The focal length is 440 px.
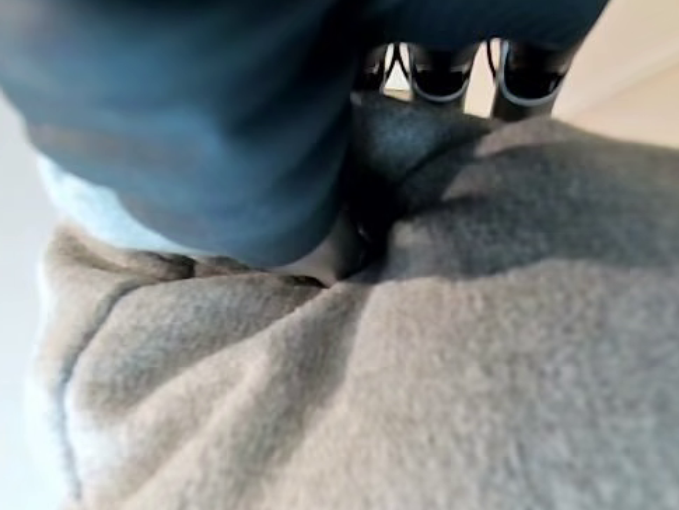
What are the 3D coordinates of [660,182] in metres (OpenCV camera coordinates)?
(0.056, -0.012, 0.078)

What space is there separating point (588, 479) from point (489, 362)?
0.066 feet

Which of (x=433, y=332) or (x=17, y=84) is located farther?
(x=433, y=332)

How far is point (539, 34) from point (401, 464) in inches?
2.78

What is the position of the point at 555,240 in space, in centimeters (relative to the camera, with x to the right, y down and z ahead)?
(3.8, -0.2, 7.8)

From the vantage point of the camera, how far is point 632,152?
8.4cm

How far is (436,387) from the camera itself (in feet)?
0.235

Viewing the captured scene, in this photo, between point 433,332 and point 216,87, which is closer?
point 216,87

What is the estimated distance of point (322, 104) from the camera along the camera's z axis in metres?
0.064

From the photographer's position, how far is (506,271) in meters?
0.079

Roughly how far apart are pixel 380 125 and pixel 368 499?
0.231 feet

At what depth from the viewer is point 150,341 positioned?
8.5cm

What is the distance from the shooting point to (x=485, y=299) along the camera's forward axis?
0.077m

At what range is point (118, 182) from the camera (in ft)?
0.217

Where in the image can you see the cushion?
(473, 383)

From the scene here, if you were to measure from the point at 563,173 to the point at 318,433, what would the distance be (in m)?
0.065

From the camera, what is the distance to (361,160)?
0.095 meters
